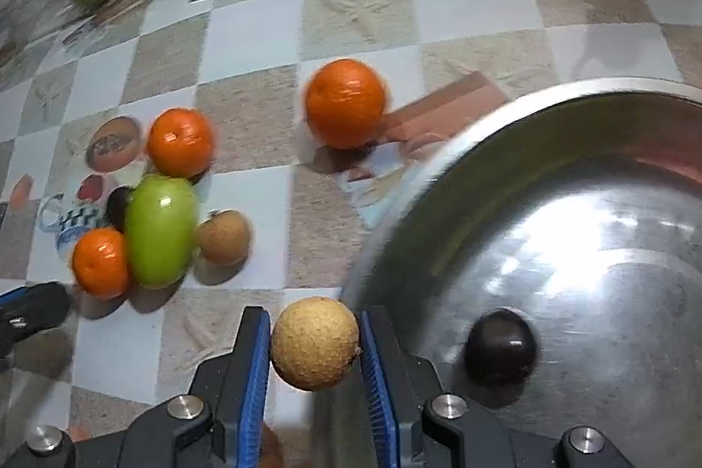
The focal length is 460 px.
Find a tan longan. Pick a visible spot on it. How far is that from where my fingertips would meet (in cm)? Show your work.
Where the fingertips would meet: pixel (313, 329), depth: about 12.9 cm
Tan longan: pixel (314, 341), depth: about 11.1 cm
Forward = object depth - fingertip depth = 11.1 - 12.9 = -1.8 cm
Right of the fingertips: about 0.0 cm
Down from the fingertips: about -0.2 cm
Straight-line distance = sqrt(forward^2 + right^2 + down^2) = sqrt((-1.8)^2 + 0.0^2 + (-0.2)^2) = 1.8 cm
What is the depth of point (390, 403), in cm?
8.1
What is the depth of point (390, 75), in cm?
22.5
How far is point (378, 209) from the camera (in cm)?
20.3
